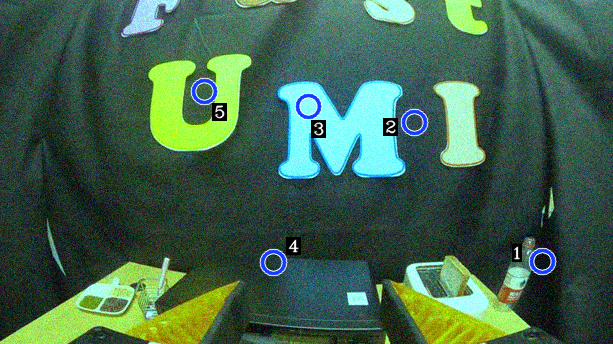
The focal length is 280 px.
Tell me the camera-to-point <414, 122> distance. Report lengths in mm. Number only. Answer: 724
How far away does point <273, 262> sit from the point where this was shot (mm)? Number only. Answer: 508
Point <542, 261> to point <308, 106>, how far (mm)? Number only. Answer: 1041
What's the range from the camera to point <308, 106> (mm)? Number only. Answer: 719
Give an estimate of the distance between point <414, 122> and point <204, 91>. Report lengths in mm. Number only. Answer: 601
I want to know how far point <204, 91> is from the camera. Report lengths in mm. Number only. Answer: 713
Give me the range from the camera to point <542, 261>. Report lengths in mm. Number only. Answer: 678
